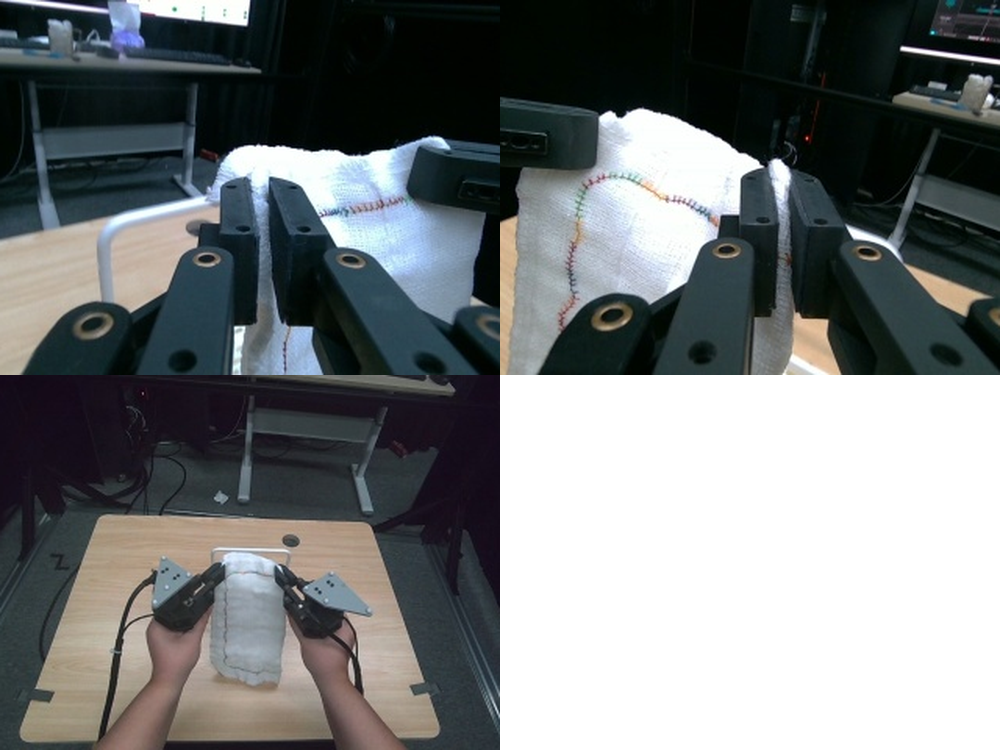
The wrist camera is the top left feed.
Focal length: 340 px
Q1. How far is the towel @ (380,235) from me, looking through this camera? In centimeters, please. Reply in plain English.
A1. The towel @ (380,235) is at a depth of 14.0 cm.

Q2. Find which of the surface at (441,16) and the surface at (137,160) lies farther from the camera. Reply in plain English.
A2. Of the surface at (441,16) and the surface at (137,160), the more distant from the viewpoint is the surface at (137,160).

Q3. i need the depth for the surface at (44,247)
In centimeters, please. Reply in plain English.
A3. The surface at (44,247) appears at a camera distance of 42.5 cm.

Q4. From this vantage point, how far off is the surface at (109,26)? In centimeters, please. Reply in plain English.
A4. The surface at (109,26) lies at roughly 146.1 cm from the camera.

Q5. Can you measure the towel @ (380,235) to the surface at (441,16)? In centimeters, please. Reply in plain English.
A5. The towel @ (380,235) and the surface at (441,16) are 120.6 cm apart.

Q6. depth of the surface at (64,36)
In centimeters, please. Reply in plain English.
A6. Seen from the camera, the surface at (64,36) lies at a depth of 106.5 cm.

Q7. How far off is the surface at (5,160) from whoever took this picture? In centimeters, please. Reply in plain English.
A7. Relative to the camera, the surface at (5,160) sits at a depth of 170.4 cm.

